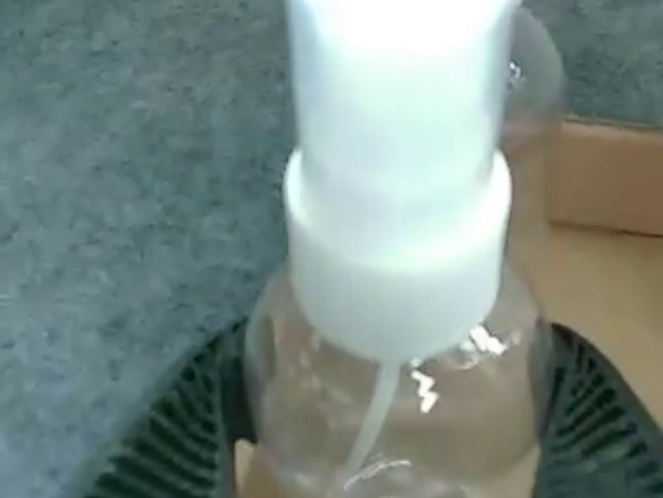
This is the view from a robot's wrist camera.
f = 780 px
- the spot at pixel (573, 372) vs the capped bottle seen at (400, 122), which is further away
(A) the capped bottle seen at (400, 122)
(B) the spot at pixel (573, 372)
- (B) the spot at pixel (573, 372)
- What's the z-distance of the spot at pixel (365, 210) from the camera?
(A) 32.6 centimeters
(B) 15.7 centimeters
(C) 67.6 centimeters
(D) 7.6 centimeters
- (D) 7.6 centimeters
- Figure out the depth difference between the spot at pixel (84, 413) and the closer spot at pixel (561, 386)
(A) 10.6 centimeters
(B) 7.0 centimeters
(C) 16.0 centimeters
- (A) 10.6 centimeters
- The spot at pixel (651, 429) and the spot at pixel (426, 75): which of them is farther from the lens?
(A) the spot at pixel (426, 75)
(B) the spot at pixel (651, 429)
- (B) the spot at pixel (651, 429)
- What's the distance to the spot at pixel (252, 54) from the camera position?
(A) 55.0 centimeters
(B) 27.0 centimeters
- (B) 27.0 centimeters
